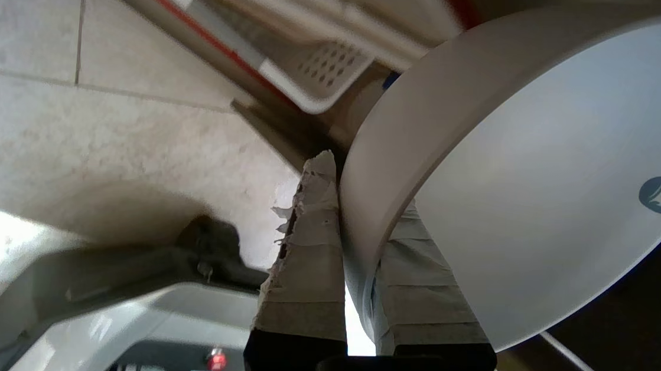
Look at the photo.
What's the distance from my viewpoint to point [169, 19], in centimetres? 45.1 centimetres
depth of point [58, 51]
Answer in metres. 0.483 metres
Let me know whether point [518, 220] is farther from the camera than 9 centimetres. yes
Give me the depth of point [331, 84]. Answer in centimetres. 41.8 centimetres
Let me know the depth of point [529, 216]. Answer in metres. 0.145 metres
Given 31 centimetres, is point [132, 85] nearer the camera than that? no
